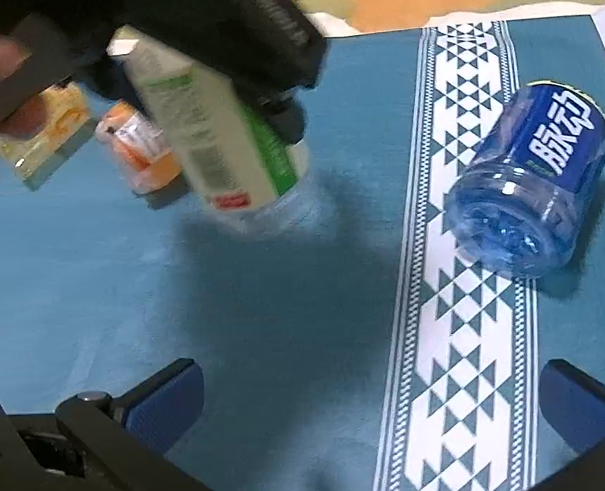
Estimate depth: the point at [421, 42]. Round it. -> 0.37 m
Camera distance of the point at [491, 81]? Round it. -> 0.33 m
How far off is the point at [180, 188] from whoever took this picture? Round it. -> 0.34 m
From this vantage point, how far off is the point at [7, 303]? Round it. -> 0.32 m
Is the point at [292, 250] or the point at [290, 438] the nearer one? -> The point at [290, 438]
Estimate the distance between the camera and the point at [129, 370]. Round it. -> 0.27 m
